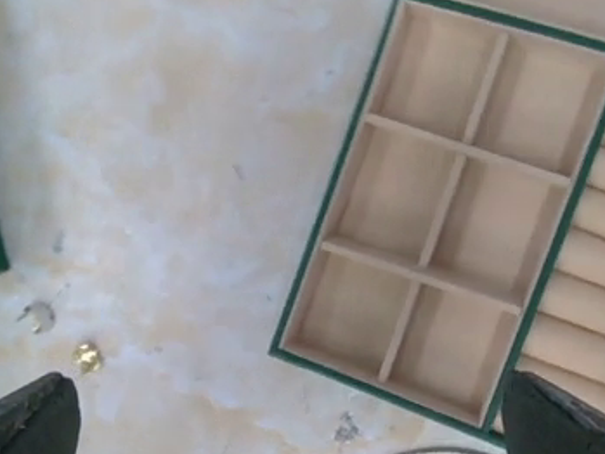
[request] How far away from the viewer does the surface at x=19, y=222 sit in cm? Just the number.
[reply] 34.8
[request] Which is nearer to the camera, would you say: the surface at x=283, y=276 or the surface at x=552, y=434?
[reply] surface at x=552, y=434
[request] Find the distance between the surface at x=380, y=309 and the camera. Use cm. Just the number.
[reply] 30.4
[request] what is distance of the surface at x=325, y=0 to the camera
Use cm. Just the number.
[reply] 32.0
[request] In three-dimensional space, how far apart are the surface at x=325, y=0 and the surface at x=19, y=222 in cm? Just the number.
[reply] 17.0
